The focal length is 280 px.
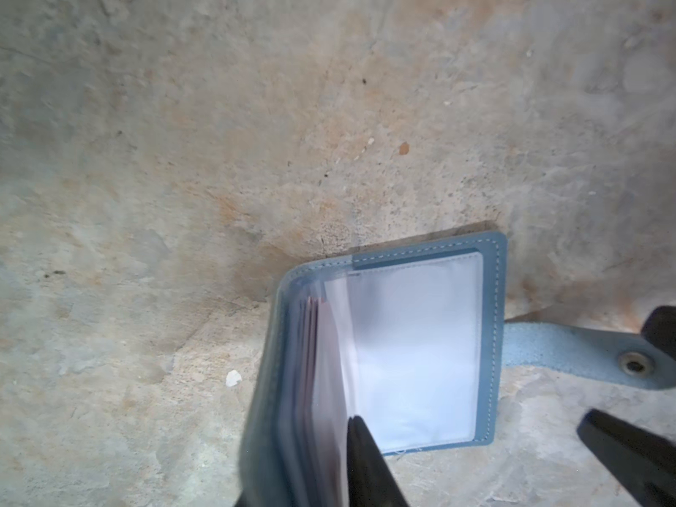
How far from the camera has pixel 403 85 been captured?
100 mm

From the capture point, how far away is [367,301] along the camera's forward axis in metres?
0.119

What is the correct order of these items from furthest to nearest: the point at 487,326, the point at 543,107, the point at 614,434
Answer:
1. the point at 487,326
2. the point at 543,107
3. the point at 614,434

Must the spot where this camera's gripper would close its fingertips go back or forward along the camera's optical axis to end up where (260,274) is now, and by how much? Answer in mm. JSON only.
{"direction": "forward", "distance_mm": 23}

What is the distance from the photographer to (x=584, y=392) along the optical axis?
14.3 cm

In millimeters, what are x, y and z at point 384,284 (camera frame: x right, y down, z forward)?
(18, 12, 117)

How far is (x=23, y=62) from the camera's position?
88 mm

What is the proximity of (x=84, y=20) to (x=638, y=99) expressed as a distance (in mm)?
183

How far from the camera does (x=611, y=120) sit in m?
0.108

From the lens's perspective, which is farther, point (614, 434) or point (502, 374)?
point (502, 374)

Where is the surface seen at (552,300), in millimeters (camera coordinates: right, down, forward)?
(91, 19, 126)

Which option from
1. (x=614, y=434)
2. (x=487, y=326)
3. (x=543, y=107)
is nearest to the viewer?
(x=614, y=434)

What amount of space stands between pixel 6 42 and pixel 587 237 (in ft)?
0.703

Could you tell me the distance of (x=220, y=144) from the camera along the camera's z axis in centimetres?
10.0

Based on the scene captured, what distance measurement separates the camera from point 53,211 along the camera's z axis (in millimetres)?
101

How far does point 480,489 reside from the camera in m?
0.159

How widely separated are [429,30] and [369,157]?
0.129ft

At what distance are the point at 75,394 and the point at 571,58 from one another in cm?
23.7

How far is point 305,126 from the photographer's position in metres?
0.101

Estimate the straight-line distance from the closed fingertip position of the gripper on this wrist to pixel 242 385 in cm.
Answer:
5.4

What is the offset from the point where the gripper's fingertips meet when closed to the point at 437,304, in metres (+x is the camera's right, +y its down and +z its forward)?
(0.048, -0.036, 0.030)

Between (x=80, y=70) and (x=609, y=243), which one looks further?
(x=609, y=243)

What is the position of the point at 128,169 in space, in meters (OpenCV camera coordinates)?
(-0.076, -0.028, 0.099)

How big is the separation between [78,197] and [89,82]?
0.038m

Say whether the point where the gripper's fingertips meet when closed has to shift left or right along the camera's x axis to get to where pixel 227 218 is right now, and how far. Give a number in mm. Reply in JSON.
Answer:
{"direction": "left", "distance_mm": 36}

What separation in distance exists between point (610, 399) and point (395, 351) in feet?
0.373

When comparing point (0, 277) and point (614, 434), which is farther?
point (0, 277)
